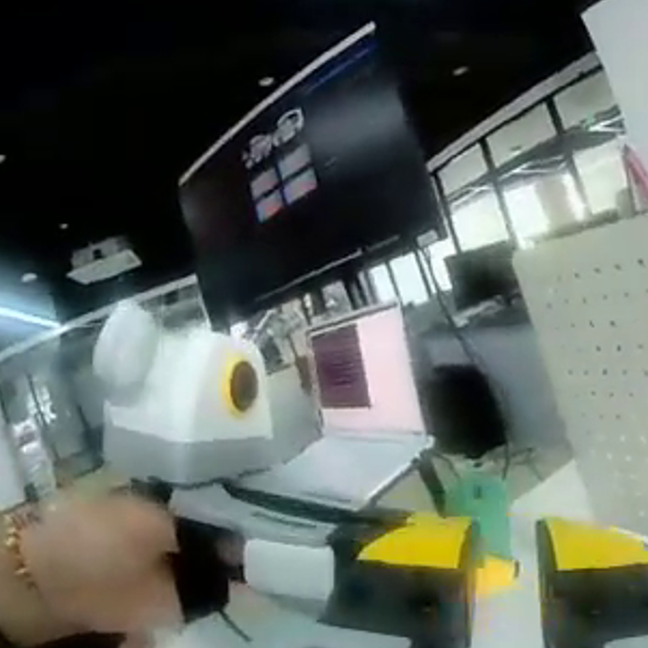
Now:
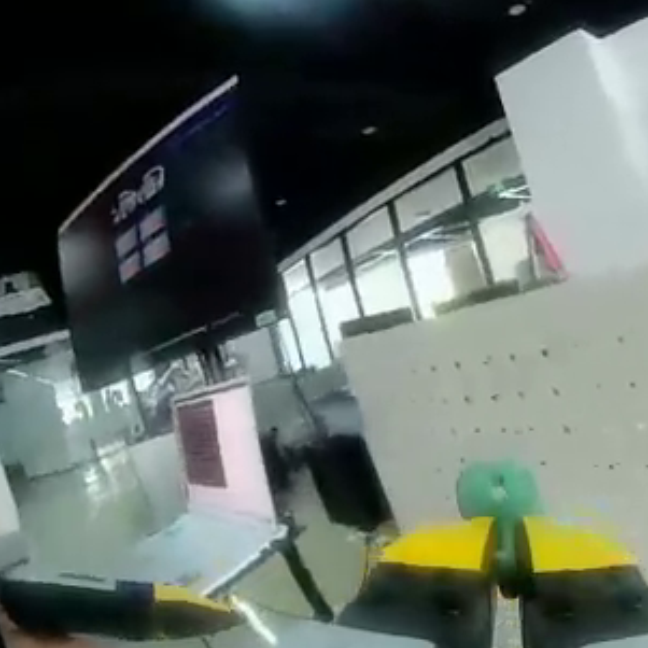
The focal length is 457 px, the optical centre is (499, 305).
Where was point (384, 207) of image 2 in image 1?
[476, 144]
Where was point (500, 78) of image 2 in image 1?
[586, 14]
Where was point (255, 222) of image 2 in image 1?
[410, 150]
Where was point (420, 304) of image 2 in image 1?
[518, 236]
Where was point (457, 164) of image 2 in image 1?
[548, 100]
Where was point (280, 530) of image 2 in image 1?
[428, 442]
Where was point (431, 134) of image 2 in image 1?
[519, 72]
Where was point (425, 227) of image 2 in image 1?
[518, 161]
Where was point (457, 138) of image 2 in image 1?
[546, 75]
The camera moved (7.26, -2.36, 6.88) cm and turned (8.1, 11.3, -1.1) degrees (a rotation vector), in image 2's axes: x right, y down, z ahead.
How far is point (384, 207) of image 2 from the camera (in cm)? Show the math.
Match in image 1: (476, 144)
Lens distortion: too large to triangulate
Estimated depth ≈ 501.0 cm
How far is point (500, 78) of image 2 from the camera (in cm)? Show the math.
Match in image 1: (586, 14)
Lens distortion: too large to triangulate
Estimated depth ≈ 288.5 cm
